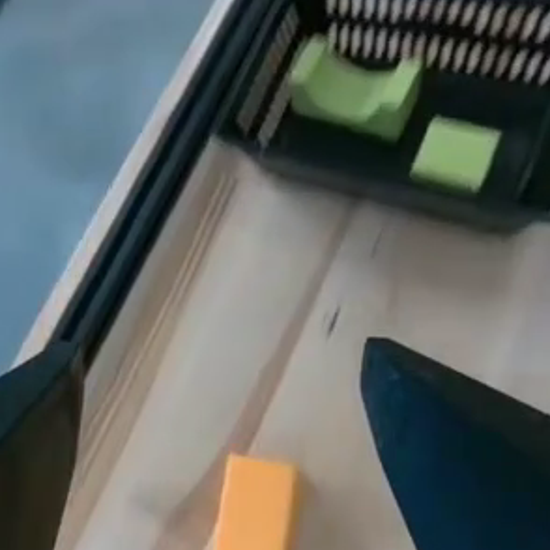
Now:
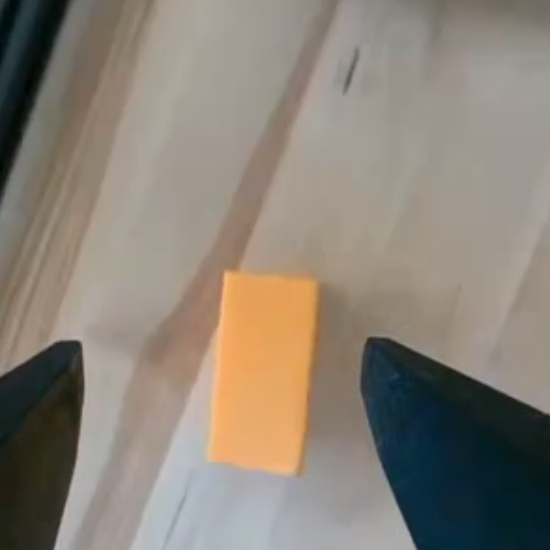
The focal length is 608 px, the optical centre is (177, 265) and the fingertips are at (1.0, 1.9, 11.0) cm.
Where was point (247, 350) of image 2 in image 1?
[242, 514]
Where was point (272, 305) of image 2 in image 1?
[259, 482]
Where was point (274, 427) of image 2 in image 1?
out of view
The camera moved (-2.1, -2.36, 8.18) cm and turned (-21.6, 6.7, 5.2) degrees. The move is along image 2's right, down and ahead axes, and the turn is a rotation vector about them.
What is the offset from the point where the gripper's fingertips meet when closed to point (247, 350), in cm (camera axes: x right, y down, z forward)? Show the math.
Match in image 1: (242, 514)
Lens distortion: small
With the camera's turn undone = (242, 514) rotated by (21.6, -6.7, -5.2) degrees = (178, 268)
Disparity in y = 268 - 350 = -82 px
Pixels from centre = 268 - 265 = 3 px
Depth = (focal length * move down - pixels from centre * move ahead) / disparity = (608 * (-2.36) - 3 * 8.18) / (-82) = (-1434.88 - 24.54) / (-82) = -1459.42 / (-82) = 17.8 cm
Right of the camera = (x - centre x) * depth / focal length = (247 - 177) * 17.8 / 608 = 2.0 cm
Down from the camera = (y - centre y) * depth / focal length = (350 - 265) * 17.8 / 608 = 2.5 cm
From the fingertips = (right, down, depth) - fingertips = (2.0, 2.5, 17.8) - (1.0, 1.9, 11.0) = (1.0, 0.6, 6.8) cm
Between the fingers? no
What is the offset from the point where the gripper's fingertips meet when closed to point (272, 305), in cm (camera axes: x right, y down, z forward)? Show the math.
Match in image 1: (259, 482)
Lens distortion: small
With the camera's turn undone = (259, 482) rotated by (21.6, -6.7, -5.2) degrees = (192, 239)
Disparity in x = 192 - 272 = -80 px
Pixels from centre = 192 - 177 = 15 px
Depth = (focal length * move right - pixels from centre * move ahead) / disparity = (608 * (-2.1) - 15 * 8.18) / (-80) = (-1276.8 - 122.7) / (-80) = -1399.5 / (-80) = 17.5 cm
Right of the camera = (x - centre x) * depth / focal length = (272 - 177) * 17.5 / 608 = 2.7 cm
Down from the camera = (y - centre y) * depth / focal length = (305 - 265) * 17.5 / 608 = 1.2 cm
From the fingertips = (right, down, depth) - fingertips = (2.7, 1.2, 17.5) - (1.0, 1.9, 11.0) = (1.7, -0.7, 6.5) cm
Between the fingers? no
